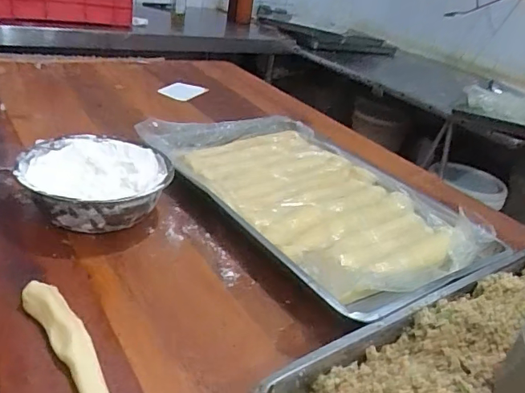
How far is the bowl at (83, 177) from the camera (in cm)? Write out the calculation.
Edge pixels: (14, 167), (160, 196)
Real size ≈ 23.1 cm
Size in the image = √((160 - 14)² + (196 - 167)²) = 149 px
Focal length ≈ 480 px
Depth = focal length × real size / size in the image = 480 × 23.1 / 149 = 74.4 cm
